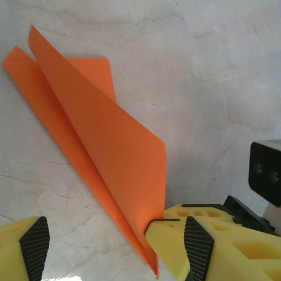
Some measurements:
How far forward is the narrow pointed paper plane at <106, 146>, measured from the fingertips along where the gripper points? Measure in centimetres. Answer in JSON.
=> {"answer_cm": 6.7}
